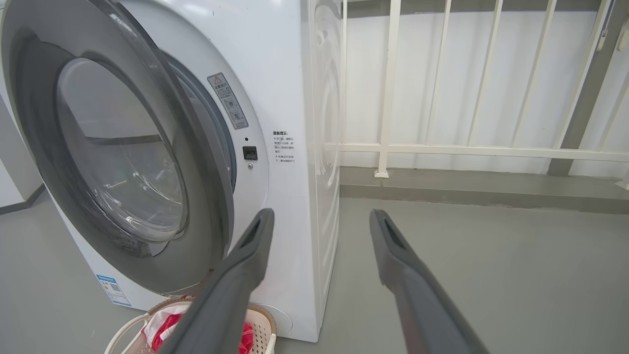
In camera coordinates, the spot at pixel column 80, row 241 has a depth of 56.5cm.
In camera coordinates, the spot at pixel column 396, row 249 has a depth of 8.1cm.
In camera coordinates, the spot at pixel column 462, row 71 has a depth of 108.5cm.
